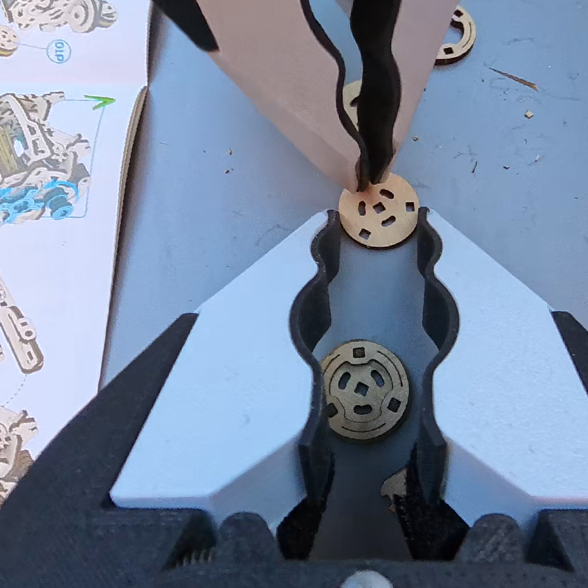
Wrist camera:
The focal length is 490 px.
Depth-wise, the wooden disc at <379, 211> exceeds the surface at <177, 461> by 3.1 inches.
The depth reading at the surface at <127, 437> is 3.1 inches.
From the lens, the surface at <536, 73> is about 6.1 inches away.
